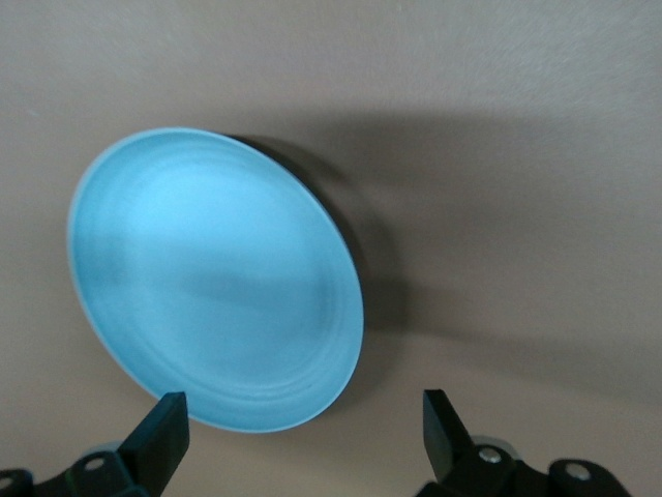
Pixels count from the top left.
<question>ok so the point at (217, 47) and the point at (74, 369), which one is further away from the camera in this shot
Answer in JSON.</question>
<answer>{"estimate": "point at (74, 369)"}</answer>
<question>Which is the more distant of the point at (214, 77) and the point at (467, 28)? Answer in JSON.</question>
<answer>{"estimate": "point at (214, 77)"}</answer>
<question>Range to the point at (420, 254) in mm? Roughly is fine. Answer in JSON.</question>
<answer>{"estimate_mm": 219}</answer>
